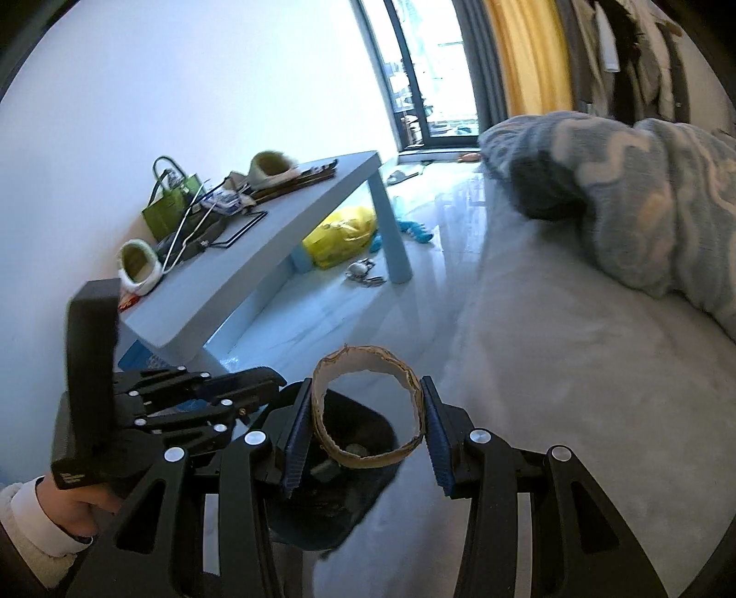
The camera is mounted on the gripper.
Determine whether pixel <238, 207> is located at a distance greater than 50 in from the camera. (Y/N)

N.

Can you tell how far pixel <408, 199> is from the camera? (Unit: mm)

1468 mm.

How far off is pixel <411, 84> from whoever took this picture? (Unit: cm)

161 cm.

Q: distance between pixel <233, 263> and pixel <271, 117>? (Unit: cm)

92 cm.

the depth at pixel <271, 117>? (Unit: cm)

94 cm.

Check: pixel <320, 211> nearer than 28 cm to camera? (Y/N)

N.

